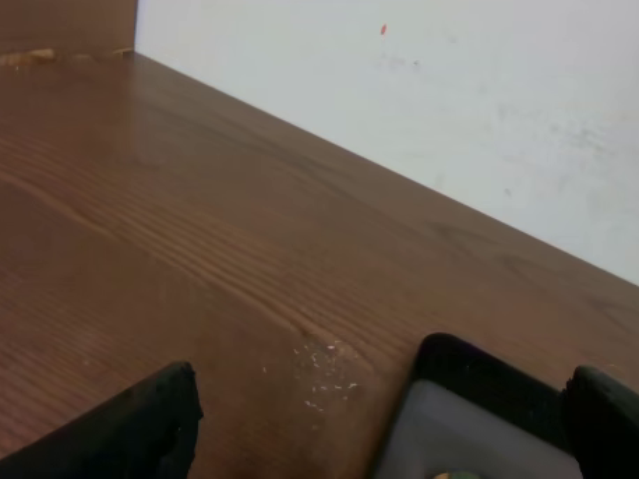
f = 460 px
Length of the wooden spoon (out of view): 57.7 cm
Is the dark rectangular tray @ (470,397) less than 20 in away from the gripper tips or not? yep
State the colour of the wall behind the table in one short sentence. The wall is white.
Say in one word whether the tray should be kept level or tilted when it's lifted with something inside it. Level
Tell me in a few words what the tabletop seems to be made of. Brown wood or wood-effect laminate
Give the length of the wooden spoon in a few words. 57.7 cm
